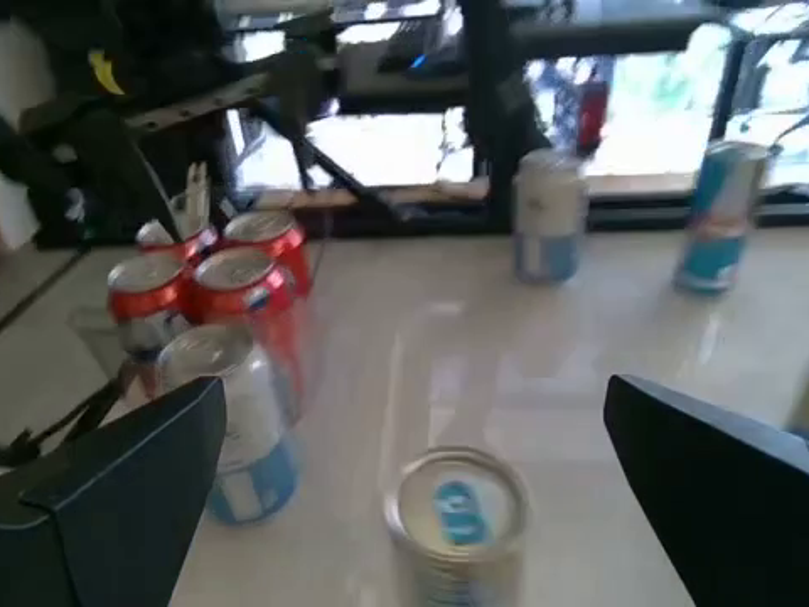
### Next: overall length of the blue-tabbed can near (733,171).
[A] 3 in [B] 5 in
B

